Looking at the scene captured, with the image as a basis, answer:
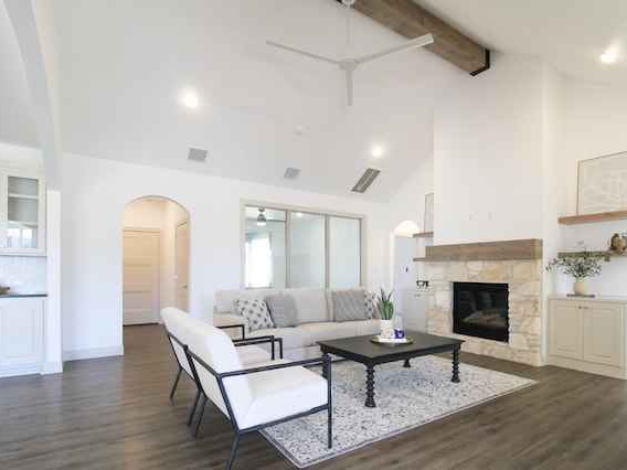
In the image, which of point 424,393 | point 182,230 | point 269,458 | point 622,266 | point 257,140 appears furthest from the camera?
point 182,230

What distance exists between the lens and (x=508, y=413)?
3.28m

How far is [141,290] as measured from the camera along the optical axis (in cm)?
849

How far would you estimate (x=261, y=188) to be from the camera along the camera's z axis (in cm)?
690

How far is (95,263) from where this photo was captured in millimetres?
5437

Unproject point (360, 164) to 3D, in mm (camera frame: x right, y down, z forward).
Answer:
(901, -1343, 7311)

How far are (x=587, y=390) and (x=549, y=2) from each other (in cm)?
377

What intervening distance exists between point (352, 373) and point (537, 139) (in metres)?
3.88

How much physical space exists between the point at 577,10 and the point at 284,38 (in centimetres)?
298

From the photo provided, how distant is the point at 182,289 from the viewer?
709 cm

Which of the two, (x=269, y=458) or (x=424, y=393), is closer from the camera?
(x=269, y=458)

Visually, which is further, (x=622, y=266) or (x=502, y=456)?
(x=622, y=266)

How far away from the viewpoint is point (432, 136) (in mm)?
7198

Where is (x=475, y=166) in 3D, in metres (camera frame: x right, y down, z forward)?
(2.48, -1.06, 5.82)

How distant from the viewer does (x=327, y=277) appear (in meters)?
7.86

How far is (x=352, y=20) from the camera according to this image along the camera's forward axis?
457cm

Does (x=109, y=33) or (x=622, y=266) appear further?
(x=622, y=266)

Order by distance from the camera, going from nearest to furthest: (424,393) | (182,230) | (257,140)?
(424,393)
(257,140)
(182,230)

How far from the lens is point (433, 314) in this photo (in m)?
6.26

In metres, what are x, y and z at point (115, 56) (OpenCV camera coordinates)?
(-2.22, -2.00, 4.33)

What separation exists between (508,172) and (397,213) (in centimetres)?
316

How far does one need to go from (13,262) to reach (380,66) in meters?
5.51

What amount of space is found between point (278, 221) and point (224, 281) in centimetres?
157
